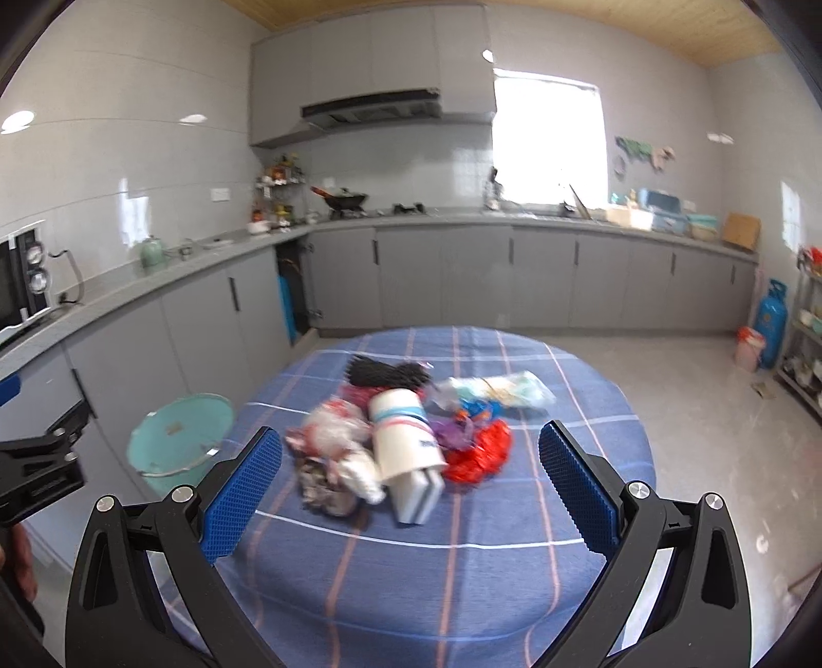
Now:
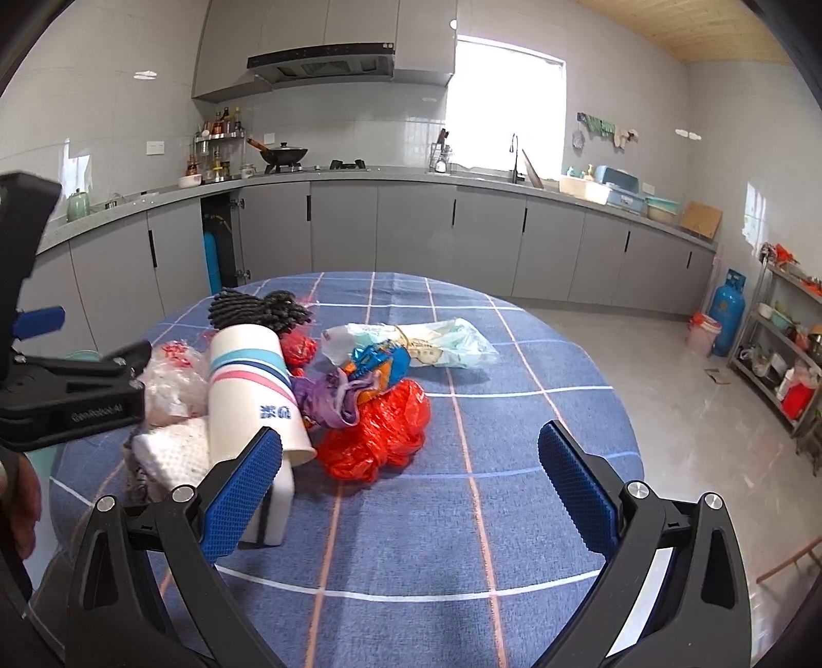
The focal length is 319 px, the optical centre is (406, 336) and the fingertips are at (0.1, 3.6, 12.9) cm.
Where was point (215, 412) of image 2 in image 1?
[384, 445]
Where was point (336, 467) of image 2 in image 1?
[457, 474]
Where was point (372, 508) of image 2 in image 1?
[479, 499]
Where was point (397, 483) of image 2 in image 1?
[493, 484]
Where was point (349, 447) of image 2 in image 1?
[464, 461]
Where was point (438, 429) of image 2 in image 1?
[516, 450]
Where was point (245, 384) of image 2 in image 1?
[407, 428]
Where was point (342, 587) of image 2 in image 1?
[465, 542]
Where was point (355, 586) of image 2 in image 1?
[473, 541]
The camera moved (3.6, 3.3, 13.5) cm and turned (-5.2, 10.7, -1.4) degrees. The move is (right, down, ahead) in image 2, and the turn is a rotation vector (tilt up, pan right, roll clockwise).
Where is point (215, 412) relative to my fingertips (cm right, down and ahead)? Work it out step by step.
In image 1: (384, 445)
Lens distortion: too large to triangulate
Depth by eye: about 16.1 cm
Right of the camera: about -11.4 cm
Down from the camera: about 4.5 cm
Offset = (right, down, depth) - fingertips = (-11.4, 4.5, 16.1) - (0.1, 3.6, 12.9) = (-11.5, 0.9, 3.2) cm
If I closed now, would that point be between the fingertips? no
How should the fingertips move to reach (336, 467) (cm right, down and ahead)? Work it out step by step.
In image 1: (457, 474)
Lens distortion: too large to triangulate
Depth by eye: about 18.5 cm
Right of the camera: about -4.4 cm
Down from the camera: about 8.2 cm
Offset = (right, down, depth) - fingertips = (-4.4, 8.2, 18.5) - (0.1, 3.6, 12.9) = (-4.5, 4.6, 5.6) cm
If I closed now, would that point be between the fingertips? no
